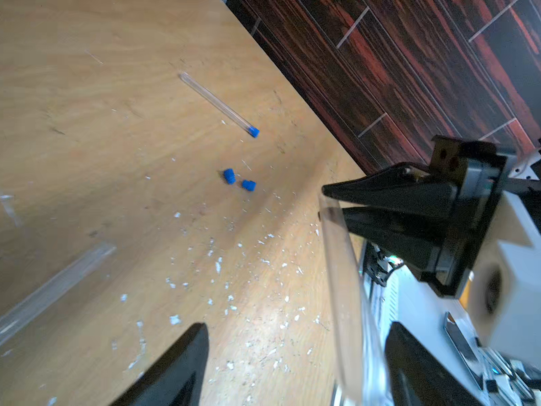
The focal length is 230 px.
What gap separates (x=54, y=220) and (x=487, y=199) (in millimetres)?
352

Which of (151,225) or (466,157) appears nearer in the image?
(466,157)

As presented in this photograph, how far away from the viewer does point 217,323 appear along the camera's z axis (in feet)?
0.901

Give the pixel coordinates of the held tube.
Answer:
(343, 280)

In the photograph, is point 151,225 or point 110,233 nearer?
point 110,233

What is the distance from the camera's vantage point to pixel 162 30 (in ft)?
1.507

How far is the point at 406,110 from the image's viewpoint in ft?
2.051

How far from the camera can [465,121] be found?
0.575 metres

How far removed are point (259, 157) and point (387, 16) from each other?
48.3cm

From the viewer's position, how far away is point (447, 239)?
134 millimetres

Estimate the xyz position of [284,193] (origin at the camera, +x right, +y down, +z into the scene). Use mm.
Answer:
(32, -18, 453)

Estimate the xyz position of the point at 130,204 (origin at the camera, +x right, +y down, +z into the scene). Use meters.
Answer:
(-0.160, 0.002, 0.282)

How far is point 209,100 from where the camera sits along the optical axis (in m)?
0.445

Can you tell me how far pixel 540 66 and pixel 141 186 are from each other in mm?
841

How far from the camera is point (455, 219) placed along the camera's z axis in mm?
129

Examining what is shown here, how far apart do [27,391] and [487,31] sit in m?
0.892

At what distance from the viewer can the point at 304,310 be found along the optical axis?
13.87 inches

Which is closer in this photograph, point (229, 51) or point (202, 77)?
point (202, 77)
